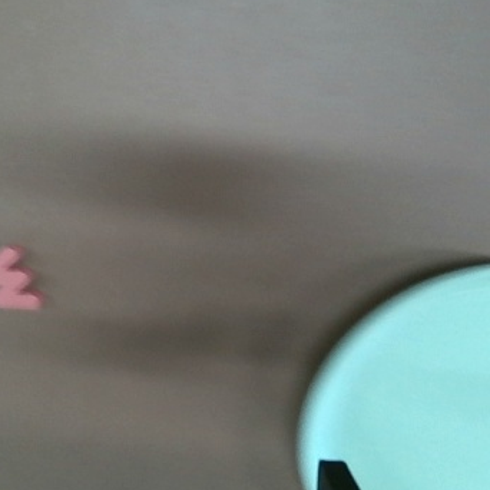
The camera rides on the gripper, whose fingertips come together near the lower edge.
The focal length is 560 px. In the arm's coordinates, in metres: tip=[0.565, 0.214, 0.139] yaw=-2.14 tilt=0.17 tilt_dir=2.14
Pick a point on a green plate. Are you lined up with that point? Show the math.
Green plate: at (484, 410)
Going straight down, the gripper lands at: (191, 310)
Offset right in the image ≈ 0.160 m
Offset up in the image ≈ -0.055 m
Image right, in the arm's axes = (cos(yaw), sin(yaw)) = (cos(-2.14), sin(-2.14)) = (-0.539, -0.842)
Image up, in the arm's axes = (-sin(yaw), cos(yaw)) = (0.842, -0.539)
Move = offset right × image right + offset up × image up = 0.160 × (-0.539, -0.842) + (-0.055) × (0.842, -0.539) = (-0.133, -0.105) m
New position = tip + move = (0.565, 0.214) + (-0.133, -0.105) = (0.432, 0.109) m
Distance to move = √((-0.133)² + (-0.105)²) = 0.169 m
Lined up (within 0.02 m)? 0.169 ≥ 0.02, so no
